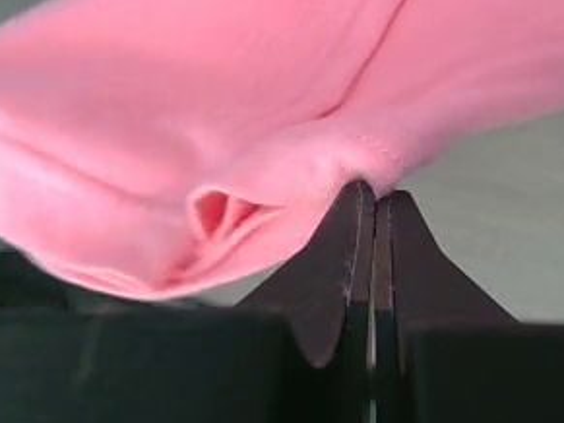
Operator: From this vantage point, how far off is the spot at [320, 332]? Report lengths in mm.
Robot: 82 mm.
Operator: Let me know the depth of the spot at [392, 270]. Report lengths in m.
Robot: Close to 0.102 m.
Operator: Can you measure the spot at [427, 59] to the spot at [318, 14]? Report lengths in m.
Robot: I'd say 0.042 m.
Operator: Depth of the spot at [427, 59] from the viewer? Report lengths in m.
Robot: That's 0.244 m.
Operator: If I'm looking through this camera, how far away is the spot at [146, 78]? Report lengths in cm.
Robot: Roughly 23.5 cm.
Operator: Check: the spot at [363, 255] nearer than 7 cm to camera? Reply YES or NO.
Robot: NO.
